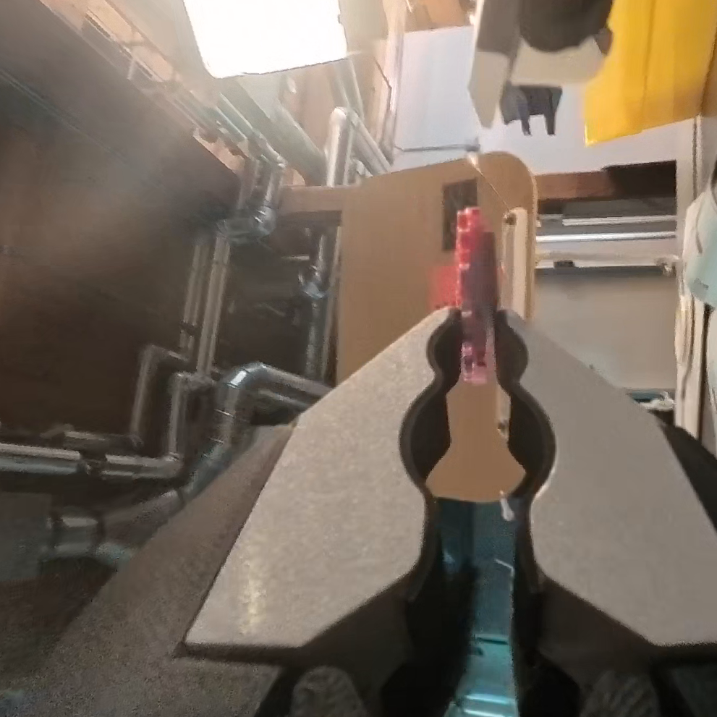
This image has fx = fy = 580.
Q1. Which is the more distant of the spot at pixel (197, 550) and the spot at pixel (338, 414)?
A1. spot at pixel (338, 414)

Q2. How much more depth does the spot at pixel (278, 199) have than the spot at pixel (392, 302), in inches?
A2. 111.6

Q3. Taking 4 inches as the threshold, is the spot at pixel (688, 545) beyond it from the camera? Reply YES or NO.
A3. NO

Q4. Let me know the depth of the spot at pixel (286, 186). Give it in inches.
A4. 148.4

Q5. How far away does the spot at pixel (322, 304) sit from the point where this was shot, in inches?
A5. 158.3

